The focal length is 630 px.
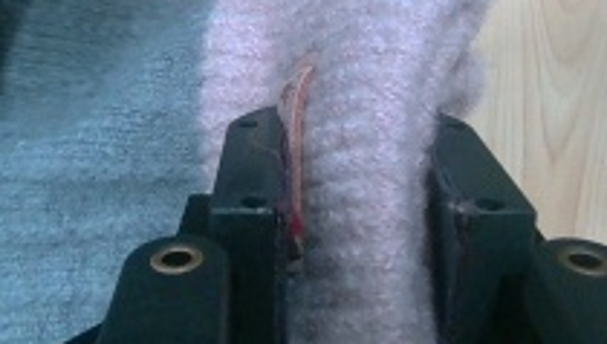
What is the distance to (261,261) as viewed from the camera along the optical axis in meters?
0.075

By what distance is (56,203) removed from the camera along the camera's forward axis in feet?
0.389

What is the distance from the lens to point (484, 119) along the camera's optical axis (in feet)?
0.923

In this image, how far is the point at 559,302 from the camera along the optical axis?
6.7 cm

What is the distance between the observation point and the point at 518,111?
0.913 ft

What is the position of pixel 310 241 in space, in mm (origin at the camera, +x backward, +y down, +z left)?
(-91, 10, -1)

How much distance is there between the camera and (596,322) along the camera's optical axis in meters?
0.063

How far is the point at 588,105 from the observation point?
27.0 cm

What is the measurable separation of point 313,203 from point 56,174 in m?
0.057

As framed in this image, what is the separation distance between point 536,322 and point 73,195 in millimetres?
86

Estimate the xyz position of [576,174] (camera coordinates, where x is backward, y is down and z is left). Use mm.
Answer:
(-260, 1, -112)

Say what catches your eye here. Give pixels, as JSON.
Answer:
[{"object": "grey glove", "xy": [111, 143]}]

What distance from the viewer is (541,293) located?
70 millimetres

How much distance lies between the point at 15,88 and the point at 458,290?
3.71 inches

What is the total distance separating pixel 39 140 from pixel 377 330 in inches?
3.11
